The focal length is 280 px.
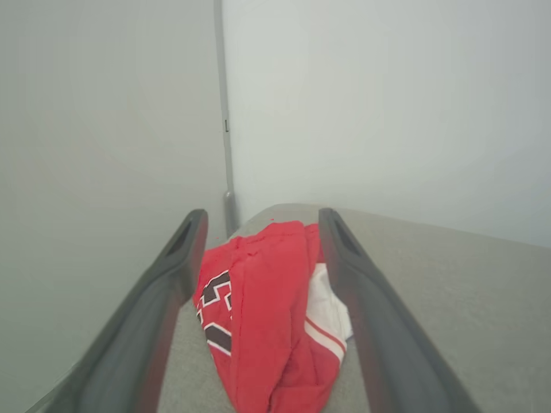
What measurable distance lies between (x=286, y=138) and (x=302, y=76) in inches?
6.38

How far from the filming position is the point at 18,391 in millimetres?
424

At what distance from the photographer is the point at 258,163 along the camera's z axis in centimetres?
83.5

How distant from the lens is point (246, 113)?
2.568 feet

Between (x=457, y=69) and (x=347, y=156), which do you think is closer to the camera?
(x=457, y=69)

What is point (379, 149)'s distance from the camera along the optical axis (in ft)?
2.187

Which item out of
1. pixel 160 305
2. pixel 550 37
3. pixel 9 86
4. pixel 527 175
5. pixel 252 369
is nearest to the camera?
pixel 160 305

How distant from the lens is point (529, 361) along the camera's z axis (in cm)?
24.9

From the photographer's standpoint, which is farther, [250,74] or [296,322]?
[250,74]

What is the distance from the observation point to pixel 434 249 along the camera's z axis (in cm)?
41.3

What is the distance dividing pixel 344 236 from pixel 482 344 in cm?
28.0

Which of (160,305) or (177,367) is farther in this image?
(177,367)

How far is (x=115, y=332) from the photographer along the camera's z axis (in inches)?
2.41

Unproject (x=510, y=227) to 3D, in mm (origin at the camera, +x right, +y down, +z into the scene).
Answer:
(514, 46, 606)

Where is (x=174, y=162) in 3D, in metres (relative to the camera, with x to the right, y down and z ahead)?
(-0.238, -0.105, 0.654)

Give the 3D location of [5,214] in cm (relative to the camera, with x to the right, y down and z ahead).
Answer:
(-37.5, 1.2, 37.1)

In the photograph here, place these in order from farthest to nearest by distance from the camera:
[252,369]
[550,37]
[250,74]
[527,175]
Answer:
[250,74], [527,175], [550,37], [252,369]

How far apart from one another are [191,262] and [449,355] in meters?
0.283

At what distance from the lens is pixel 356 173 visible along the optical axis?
71.5 cm

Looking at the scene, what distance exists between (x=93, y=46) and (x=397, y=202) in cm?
69.8

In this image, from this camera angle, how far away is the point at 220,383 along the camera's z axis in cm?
25.0

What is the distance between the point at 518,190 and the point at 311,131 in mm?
470

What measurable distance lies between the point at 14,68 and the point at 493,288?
0.668 m
